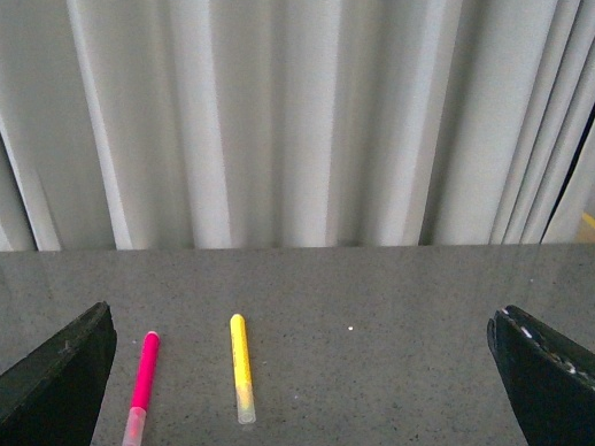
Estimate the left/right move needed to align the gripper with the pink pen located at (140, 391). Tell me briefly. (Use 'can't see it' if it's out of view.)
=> Looks like 119 millimeters to the left.
